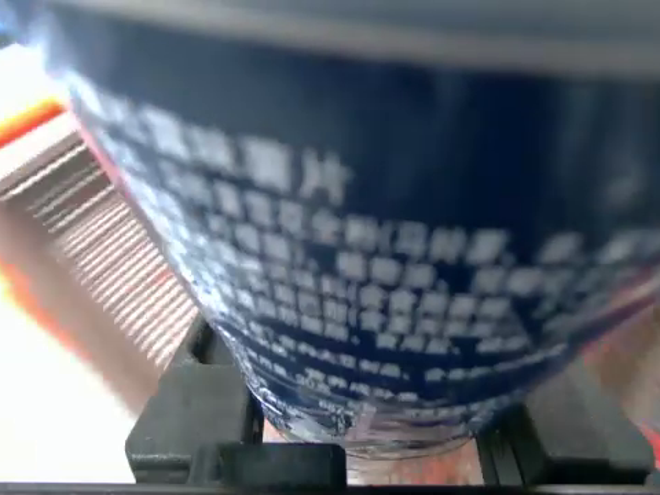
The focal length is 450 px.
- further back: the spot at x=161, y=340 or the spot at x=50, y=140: the spot at x=50, y=140
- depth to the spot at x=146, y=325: 0.43 m
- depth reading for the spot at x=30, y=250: 0.46 m
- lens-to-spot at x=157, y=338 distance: 0.42 m
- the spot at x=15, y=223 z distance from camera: 0.46 m
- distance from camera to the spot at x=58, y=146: 0.49 m
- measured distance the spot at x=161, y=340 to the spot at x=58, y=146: 0.25 m
